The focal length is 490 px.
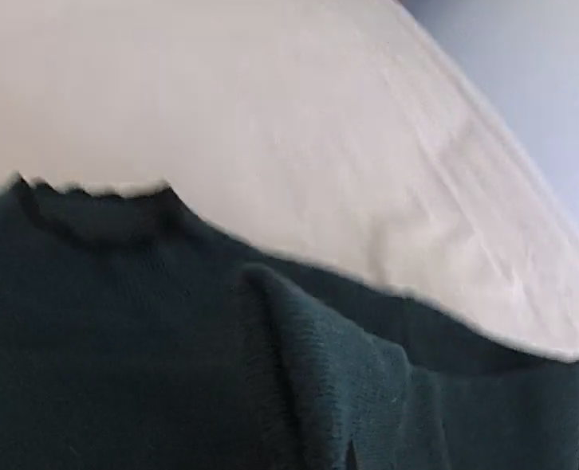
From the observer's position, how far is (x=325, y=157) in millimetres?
387

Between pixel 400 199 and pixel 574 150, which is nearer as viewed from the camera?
pixel 400 199

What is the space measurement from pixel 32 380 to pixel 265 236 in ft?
0.532

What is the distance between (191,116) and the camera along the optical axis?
1.135ft

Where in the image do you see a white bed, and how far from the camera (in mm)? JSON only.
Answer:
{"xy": [72, 54], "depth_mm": 342}

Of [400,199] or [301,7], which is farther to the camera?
[301,7]

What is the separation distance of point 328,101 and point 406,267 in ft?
0.667

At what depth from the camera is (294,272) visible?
269mm

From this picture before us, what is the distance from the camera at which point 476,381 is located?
0.268 metres

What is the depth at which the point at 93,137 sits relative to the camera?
0.939ft

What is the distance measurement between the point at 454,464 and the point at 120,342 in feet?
0.581

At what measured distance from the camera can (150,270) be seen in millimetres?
227

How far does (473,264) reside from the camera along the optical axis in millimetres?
393

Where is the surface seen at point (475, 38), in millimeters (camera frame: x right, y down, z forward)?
(682, -772, 1647)

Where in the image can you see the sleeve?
(328,365)

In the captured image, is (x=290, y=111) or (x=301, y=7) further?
(x=301, y=7)

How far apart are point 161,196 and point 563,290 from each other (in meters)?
0.411

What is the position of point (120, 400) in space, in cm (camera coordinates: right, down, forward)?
(-6.8, 6.3, 17.6)

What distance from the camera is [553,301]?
1.396ft
